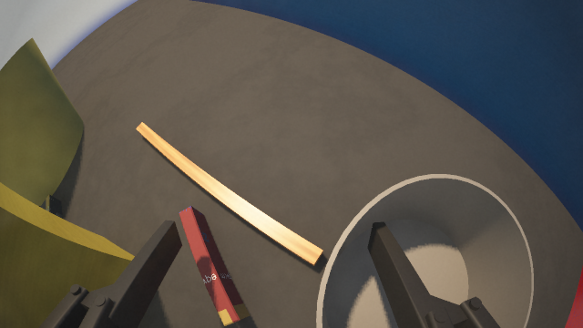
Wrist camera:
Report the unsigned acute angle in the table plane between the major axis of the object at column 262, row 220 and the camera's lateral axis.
About 34°
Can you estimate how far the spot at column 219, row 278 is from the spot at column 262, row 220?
About 43 mm
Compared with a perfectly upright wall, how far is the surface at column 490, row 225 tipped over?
About 1°
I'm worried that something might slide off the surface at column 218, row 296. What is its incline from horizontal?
About 0°
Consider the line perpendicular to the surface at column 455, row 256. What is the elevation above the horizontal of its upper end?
About 89°
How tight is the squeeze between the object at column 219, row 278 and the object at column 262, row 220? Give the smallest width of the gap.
About 15 mm
